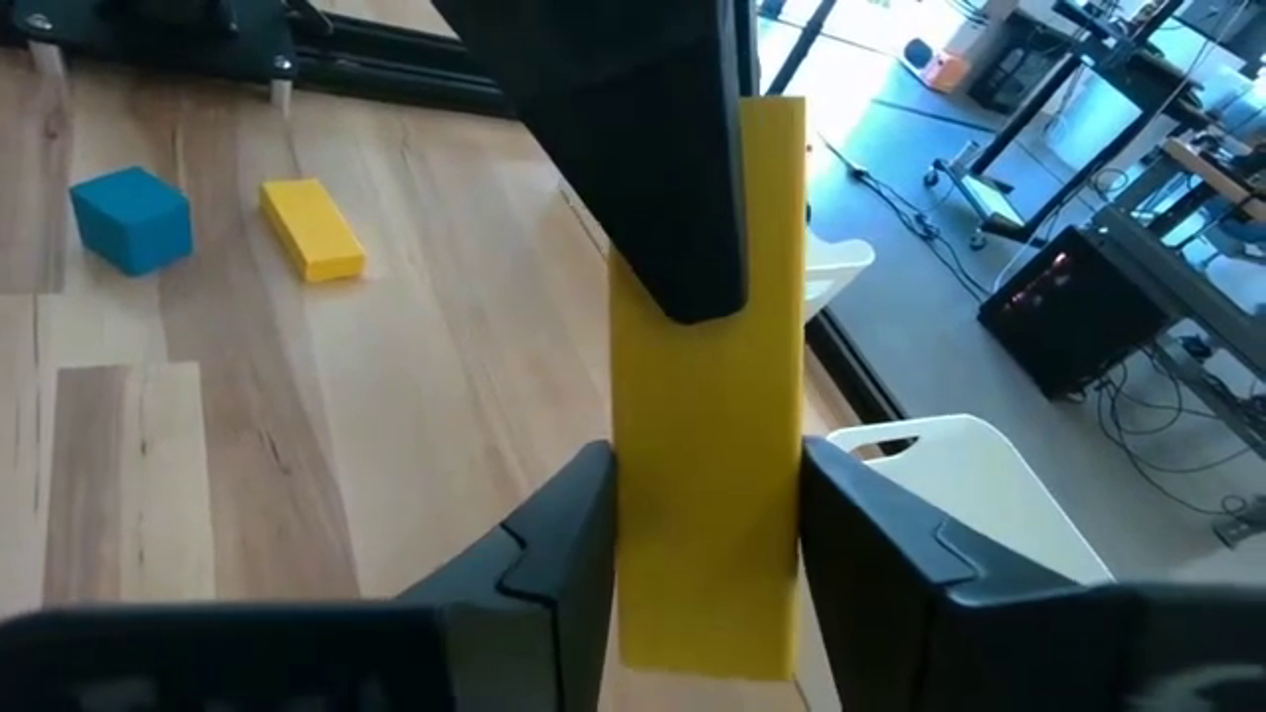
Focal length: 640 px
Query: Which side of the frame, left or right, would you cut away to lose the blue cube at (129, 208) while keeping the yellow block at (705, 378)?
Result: left
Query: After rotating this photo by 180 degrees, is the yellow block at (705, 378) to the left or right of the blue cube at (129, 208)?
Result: left
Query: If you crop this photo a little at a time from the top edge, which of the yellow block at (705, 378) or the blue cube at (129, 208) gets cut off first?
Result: the blue cube
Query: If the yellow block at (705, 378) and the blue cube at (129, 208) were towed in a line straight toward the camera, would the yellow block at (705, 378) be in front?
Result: yes
